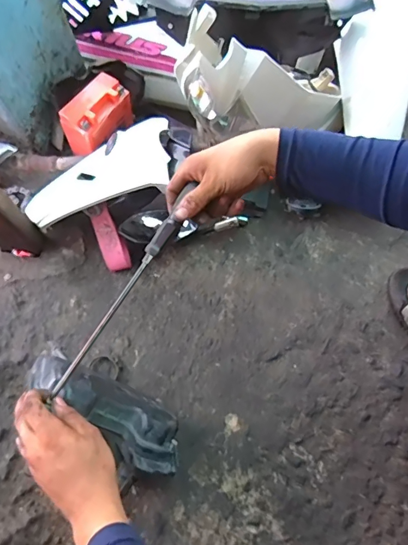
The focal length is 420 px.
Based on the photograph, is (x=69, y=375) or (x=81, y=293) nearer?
(x=69, y=375)

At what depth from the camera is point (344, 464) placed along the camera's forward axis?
630mm

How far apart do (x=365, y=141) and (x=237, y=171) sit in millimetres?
137

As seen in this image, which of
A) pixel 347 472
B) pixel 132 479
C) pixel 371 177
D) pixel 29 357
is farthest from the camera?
pixel 29 357

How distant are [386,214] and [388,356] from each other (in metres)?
0.316

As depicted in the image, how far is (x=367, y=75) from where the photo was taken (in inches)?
27.32

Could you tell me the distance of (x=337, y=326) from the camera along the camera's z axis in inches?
27.89

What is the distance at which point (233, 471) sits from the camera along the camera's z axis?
0.632 m

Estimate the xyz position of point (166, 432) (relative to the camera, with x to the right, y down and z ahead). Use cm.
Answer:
(-4.8, 20.2, 53.2)

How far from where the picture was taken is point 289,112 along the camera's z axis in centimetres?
64.4

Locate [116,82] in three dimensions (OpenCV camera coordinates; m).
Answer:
(-0.154, -0.333, 0.740)

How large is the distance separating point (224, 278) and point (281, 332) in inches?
5.32

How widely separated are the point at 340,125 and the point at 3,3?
556mm

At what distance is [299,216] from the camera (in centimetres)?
77.3

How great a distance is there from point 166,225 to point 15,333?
39.0 centimetres

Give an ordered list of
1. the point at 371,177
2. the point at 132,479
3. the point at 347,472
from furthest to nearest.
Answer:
the point at 347,472, the point at 132,479, the point at 371,177

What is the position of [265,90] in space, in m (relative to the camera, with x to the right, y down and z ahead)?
(0.088, -0.260, 0.603)

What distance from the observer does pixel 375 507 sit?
609 millimetres

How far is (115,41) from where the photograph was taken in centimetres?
79.8

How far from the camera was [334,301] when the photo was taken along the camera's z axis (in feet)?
2.382

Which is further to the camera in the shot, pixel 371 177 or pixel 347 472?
pixel 347 472

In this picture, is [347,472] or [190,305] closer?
[347,472]

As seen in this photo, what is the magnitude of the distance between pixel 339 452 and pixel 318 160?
44.1 centimetres
